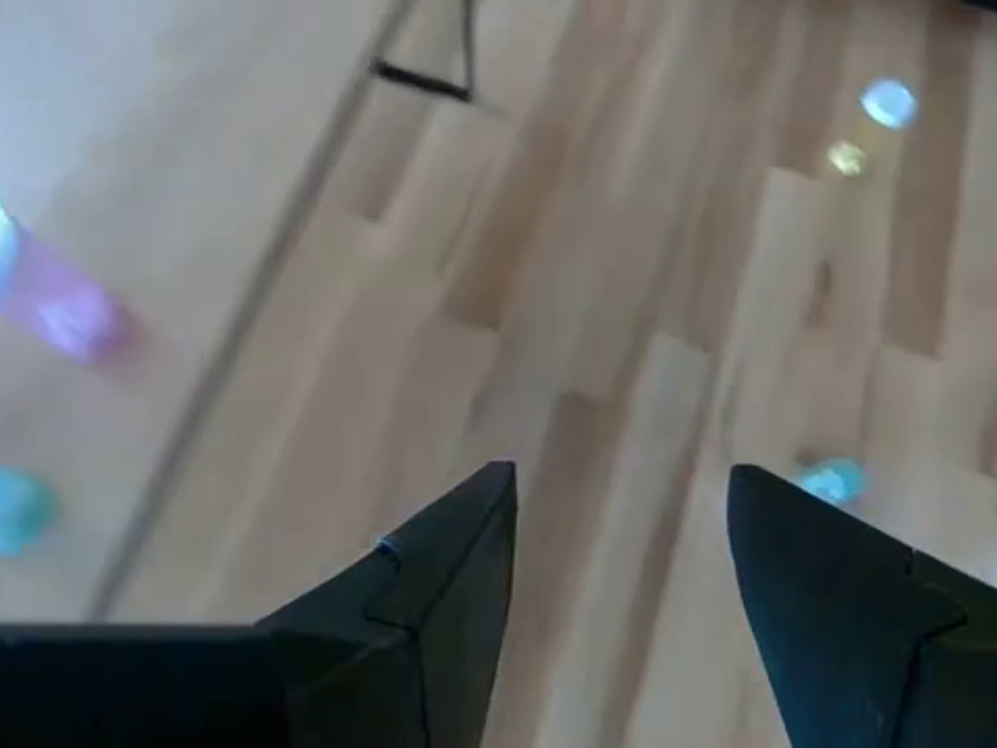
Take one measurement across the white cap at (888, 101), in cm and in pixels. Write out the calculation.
Real span ≈ 3.3 cm
Edge pixels: (870, 84), (909, 122)
Span in pixels = sqrt((909 - 870)^2 + (122 - 84)^2) = 54 px
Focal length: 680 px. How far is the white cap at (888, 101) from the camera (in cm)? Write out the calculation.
Depth = focal length * real span / span in pixels = 680 * 3.3 / 54 = 41.6 cm
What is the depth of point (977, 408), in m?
0.413
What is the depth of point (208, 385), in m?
0.230
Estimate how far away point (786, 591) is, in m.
0.084
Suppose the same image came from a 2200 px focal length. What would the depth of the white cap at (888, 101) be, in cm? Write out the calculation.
Depth = focal length * real span / span in pixels = 2200 * 3.3 / 54 = 134.4 cm
